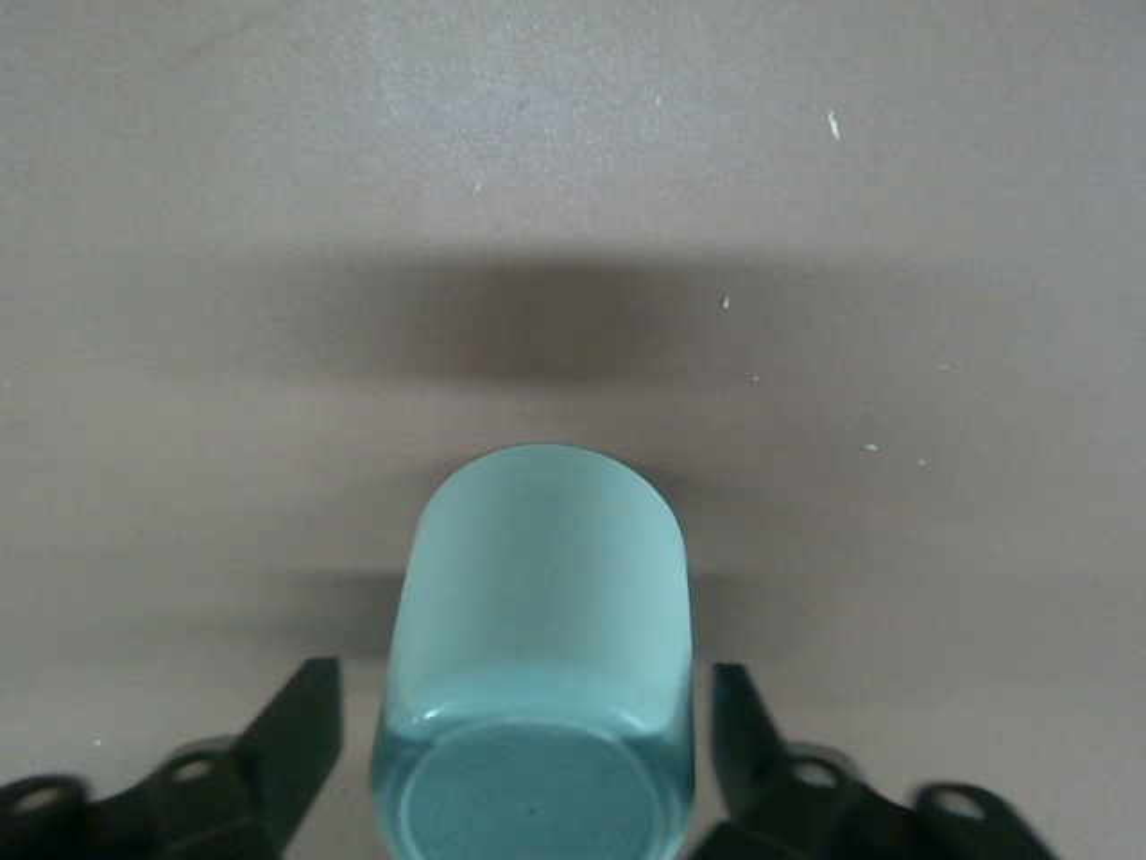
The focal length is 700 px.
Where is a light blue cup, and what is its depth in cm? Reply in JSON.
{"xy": [534, 724], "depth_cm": 10.6}
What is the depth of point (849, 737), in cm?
21.1
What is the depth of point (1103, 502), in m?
0.186
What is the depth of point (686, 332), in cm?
17.1
